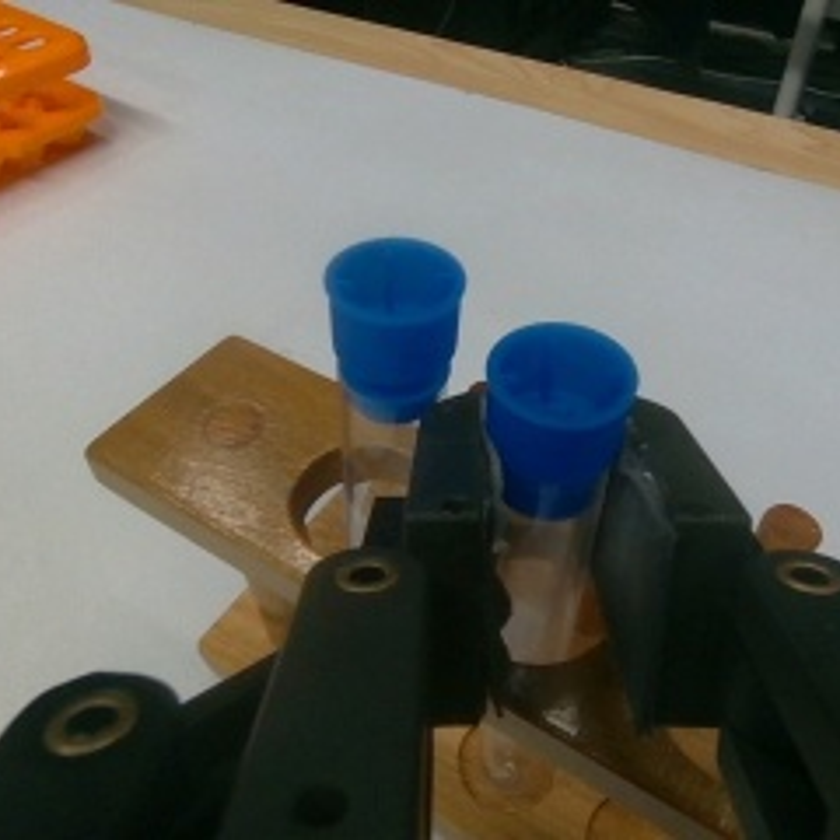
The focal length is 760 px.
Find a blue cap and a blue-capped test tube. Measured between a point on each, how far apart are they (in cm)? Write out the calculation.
Blue cap: pixel (393, 278), depth ≈ 7.7 cm
Blue-capped test tube: pixel (565, 376), depth ≈ 8.3 cm
Offset across the image ≈ 2.0 cm
Depth offset = 8.3 - 7.7 = 0.6 cm
Distance = sqrt(offset across the image^2 + depth offset^2) = sqrt(2.0^2 + 0.6^2) = 2.1 cm
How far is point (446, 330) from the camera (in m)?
0.077
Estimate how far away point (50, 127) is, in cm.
34.1
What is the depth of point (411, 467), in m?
0.081
